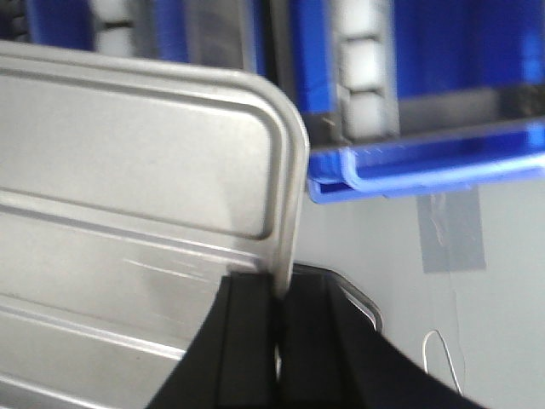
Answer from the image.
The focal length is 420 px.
Query: So which is further, pixel (17,54) or pixel (456,286)?
Result: Pixel (456,286).
Query: So which is further, pixel (43,238) or pixel (431,195)?
Result: Pixel (431,195).
Query: So which is further, pixel (469,293) or pixel (372,39)?
Result: Pixel (469,293).
Query: How far from the camera would you say pixel (513,344) is? In centimetres, please.
Result: 97.5 cm.
